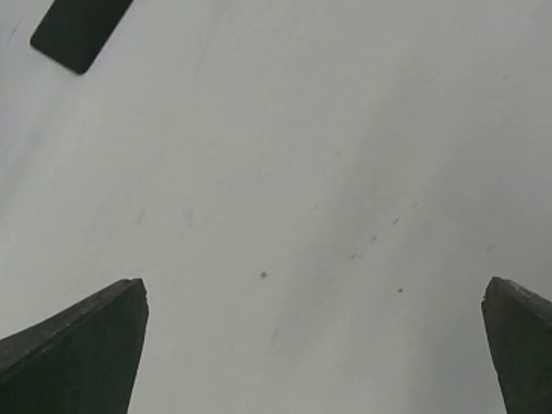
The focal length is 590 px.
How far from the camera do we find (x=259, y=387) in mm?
336

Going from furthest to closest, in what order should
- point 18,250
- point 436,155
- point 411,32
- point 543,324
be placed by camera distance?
point 18,250
point 411,32
point 436,155
point 543,324

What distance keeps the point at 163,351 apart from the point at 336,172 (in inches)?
6.09

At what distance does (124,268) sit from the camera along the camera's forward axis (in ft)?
1.319

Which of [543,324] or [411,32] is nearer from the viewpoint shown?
[543,324]

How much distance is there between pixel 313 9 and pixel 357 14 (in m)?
0.032

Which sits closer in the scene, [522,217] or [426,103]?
[522,217]

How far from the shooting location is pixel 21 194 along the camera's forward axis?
46.4 centimetres

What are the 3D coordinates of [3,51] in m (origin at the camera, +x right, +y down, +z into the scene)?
(-0.233, -0.133, 0.524)

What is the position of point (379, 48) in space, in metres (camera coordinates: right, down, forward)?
(0.065, -0.099, 0.368)

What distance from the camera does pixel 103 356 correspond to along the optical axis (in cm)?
12.3

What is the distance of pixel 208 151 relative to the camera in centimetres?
40.1

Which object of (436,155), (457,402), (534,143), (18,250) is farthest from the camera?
(18,250)

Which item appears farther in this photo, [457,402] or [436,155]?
[436,155]

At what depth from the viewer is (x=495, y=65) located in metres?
0.332

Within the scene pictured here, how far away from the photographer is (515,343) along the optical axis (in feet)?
0.403

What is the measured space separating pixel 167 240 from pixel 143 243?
0.062ft

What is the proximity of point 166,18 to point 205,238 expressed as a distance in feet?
0.595

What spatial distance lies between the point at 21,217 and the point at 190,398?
204 mm

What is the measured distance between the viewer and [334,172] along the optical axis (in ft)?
1.168

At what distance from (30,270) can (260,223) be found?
0.609 ft

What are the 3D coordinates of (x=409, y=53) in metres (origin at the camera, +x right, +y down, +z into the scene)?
(0.082, -0.094, 0.358)

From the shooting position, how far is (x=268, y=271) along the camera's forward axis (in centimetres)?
35.6
